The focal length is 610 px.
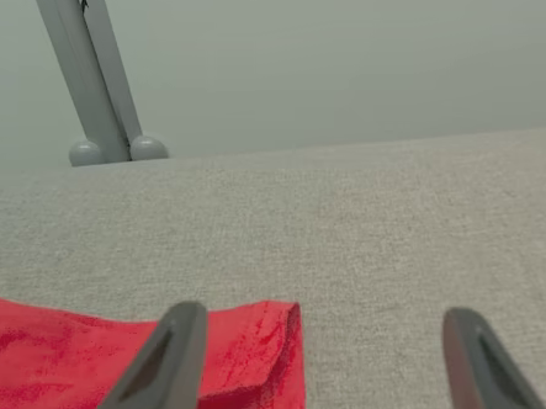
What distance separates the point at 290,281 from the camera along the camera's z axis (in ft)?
0.850

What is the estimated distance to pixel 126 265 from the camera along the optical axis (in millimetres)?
283

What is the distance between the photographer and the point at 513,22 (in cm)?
59.9

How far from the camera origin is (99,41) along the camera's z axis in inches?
25.46

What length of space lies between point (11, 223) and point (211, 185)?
0.355 feet

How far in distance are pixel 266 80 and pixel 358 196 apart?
1.174 ft

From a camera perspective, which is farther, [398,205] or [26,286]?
[398,205]

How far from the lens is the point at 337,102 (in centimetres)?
66.0

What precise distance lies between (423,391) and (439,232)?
0.100 metres

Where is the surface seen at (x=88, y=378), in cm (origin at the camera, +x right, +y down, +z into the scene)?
(-6.6, 6.2, 21.4)

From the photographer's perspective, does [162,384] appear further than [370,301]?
No

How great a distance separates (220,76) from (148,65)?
73 mm

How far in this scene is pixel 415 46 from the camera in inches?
24.43

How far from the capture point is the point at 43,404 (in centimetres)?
19.9

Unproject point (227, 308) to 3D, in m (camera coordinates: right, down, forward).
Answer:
(-0.019, 0.043, 0.247)

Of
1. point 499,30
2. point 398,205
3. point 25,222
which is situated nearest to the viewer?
point 398,205

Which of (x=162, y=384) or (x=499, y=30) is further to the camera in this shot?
(x=499, y=30)

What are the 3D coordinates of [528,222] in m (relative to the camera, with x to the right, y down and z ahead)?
(0.123, 0.008, 0.284)

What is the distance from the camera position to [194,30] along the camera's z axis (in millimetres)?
631

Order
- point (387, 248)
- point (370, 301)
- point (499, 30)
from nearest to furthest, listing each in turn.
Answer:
point (370, 301)
point (387, 248)
point (499, 30)

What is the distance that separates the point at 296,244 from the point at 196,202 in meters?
0.074

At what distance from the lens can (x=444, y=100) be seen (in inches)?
25.52

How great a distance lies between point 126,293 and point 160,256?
2.8 cm
